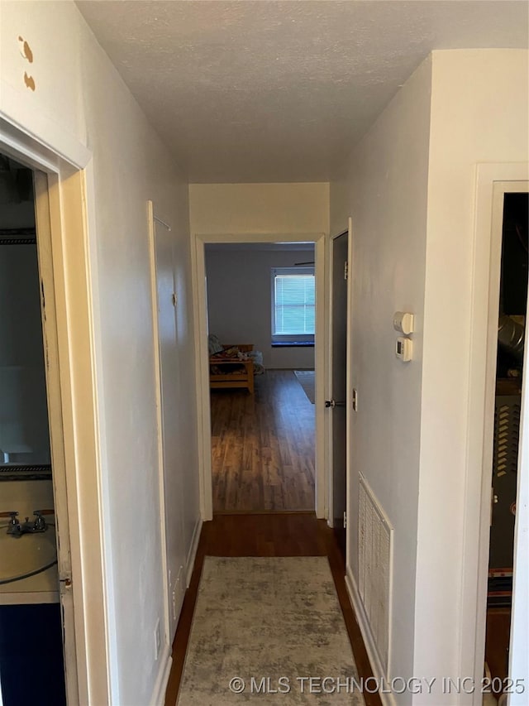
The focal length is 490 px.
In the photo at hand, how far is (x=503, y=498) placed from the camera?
2.00m

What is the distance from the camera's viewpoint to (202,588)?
2826mm

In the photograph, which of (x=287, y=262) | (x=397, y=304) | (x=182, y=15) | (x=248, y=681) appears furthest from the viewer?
(x=287, y=262)

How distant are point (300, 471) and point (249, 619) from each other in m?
2.08

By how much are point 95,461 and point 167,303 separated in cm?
122

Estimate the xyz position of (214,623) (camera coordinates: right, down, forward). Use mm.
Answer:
(-260, 1406, 2527)

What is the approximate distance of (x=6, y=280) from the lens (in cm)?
179

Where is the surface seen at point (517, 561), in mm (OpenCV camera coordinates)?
(364, 299, 697)

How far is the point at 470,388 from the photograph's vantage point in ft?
5.00

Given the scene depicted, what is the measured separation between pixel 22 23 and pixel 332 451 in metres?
3.04

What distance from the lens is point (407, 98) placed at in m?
1.66

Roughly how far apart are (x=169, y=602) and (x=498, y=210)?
215 centimetres

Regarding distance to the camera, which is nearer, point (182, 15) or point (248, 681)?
point (182, 15)

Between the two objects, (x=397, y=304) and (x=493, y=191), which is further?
(x=397, y=304)

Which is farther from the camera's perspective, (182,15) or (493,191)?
(493,191)

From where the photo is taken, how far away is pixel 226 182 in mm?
3295

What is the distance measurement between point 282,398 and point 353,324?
195 inches

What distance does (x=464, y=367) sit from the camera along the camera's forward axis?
152 cm

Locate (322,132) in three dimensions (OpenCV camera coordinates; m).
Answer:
(0.27, -1.01, 2.22)

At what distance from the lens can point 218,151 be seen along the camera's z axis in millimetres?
2490

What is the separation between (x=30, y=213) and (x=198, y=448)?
217 centimetres

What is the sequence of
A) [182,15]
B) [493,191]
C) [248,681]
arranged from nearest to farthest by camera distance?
1. [182,15]
2. [493,191]
3. [248,681]

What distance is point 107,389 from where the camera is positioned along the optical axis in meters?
1.43
